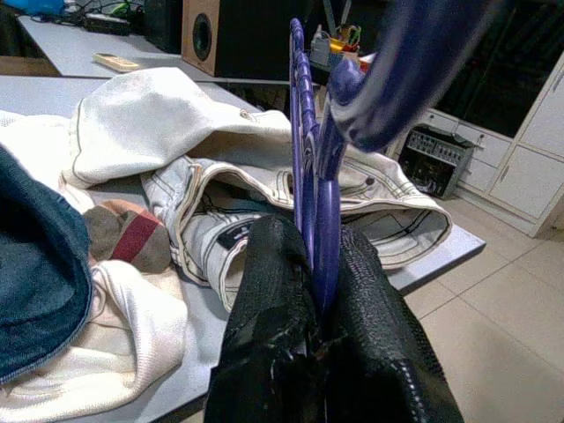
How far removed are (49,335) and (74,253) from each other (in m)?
0.046

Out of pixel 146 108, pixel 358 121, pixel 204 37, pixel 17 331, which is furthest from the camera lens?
pixel 204 37

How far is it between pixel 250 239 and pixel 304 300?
0.068 feet

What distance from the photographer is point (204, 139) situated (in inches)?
12.80

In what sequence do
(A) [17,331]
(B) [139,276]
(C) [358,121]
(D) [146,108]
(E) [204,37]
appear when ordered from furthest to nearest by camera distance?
(E) [204,37], (D) [146,108], (B) [139,276], (A) [17,331], (C) [358,121]

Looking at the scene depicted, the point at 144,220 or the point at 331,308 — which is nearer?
the point at 331,308

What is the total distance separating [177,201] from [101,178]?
127mm

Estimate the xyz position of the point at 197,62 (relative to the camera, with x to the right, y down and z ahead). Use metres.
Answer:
(-0.225, -0.400, 0.984)

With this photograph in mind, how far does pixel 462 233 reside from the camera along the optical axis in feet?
1.451

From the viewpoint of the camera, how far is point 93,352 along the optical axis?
8.18 inches

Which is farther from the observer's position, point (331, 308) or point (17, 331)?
point (17, 331)

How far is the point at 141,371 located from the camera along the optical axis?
199 millimetres

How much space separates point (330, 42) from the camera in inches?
44.22

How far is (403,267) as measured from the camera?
0.342 metres

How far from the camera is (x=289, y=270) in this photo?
0.066m

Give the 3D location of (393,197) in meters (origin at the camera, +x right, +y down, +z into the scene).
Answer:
(0.114, -0.010, 0.358)

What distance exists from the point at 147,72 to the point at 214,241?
0.266m

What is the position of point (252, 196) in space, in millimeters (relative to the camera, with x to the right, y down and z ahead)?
(-23, -10, 306)

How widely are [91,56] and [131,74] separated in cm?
57.7

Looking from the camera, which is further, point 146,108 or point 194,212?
point 146,108

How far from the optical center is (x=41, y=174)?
14.04 inches

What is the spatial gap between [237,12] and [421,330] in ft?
3.139

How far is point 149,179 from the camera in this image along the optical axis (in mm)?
364
